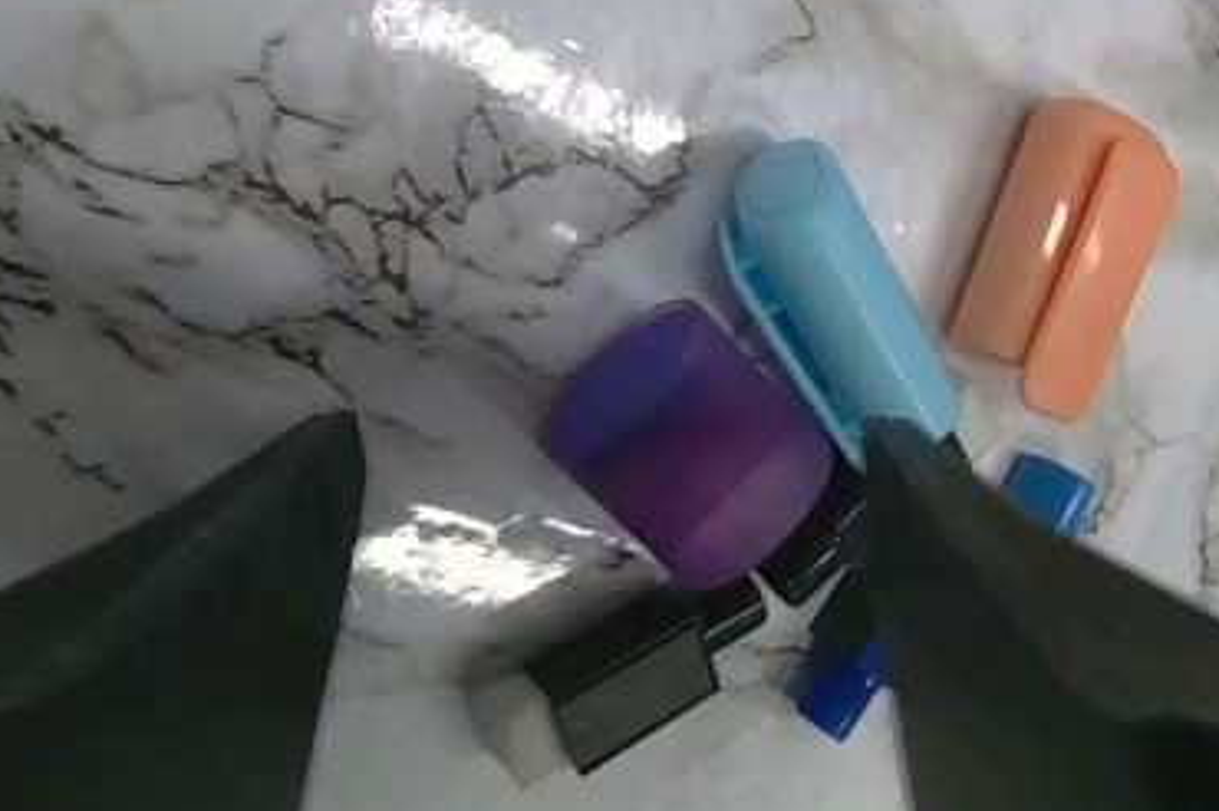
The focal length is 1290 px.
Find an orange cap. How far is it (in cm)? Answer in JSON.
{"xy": [1085, 209], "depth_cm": 18.1}
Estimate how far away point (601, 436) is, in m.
0.16
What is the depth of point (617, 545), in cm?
17.4
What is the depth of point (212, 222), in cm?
14.1
